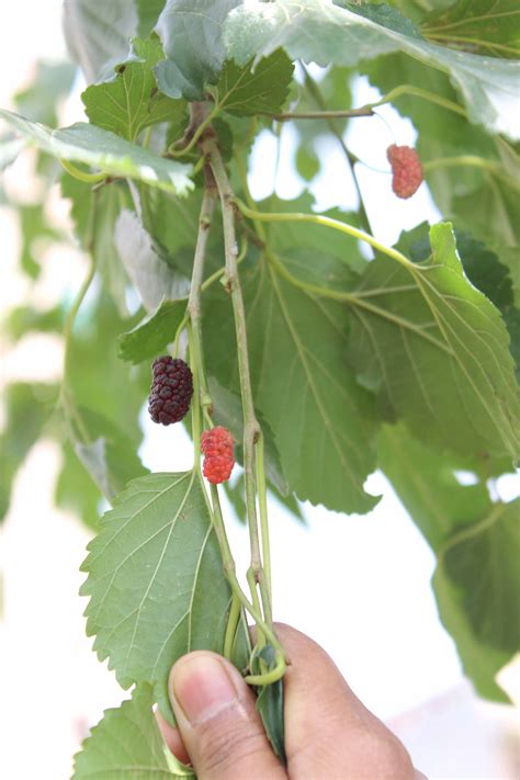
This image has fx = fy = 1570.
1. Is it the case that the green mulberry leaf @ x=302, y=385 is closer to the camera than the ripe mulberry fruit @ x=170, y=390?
no
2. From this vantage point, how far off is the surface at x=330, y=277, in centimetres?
I'd estimate 52.5 centimetres.
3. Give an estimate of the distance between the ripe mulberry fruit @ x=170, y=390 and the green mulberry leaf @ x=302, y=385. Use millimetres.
About 109 millimetres, straight-line.
